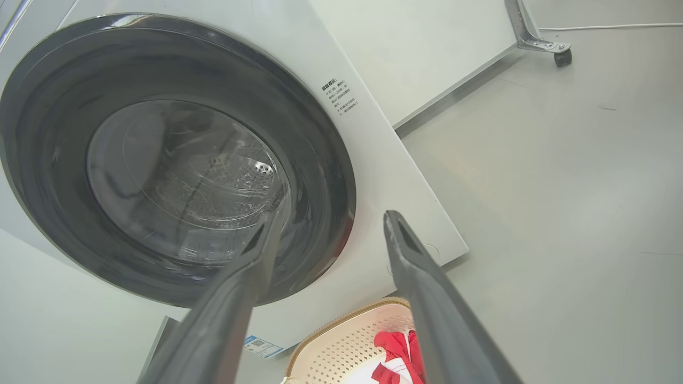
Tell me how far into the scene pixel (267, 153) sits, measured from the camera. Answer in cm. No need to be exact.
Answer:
Roughly 43 cm from the viewpoint.
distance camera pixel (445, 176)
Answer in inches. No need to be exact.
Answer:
Depth: 33 in.
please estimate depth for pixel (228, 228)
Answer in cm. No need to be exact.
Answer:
Its depth is about 51 cm.
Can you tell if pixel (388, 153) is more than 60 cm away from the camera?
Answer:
no
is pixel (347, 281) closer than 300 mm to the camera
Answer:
no
